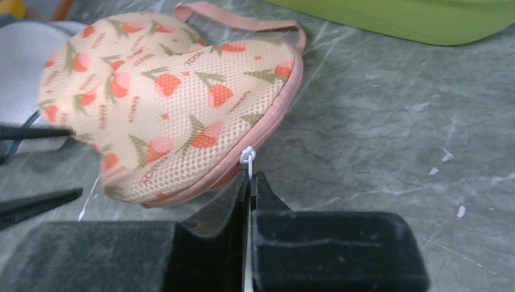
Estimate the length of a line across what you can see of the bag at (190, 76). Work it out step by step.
Actual span ≈ 20.8 cm
Opposite edges: (97, 151), (260, 20)
Span in the image = √((260 - 97)² + (151 - 20)²) = 209 px
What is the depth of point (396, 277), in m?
0.03
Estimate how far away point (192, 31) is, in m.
0.29
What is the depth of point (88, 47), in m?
0.27
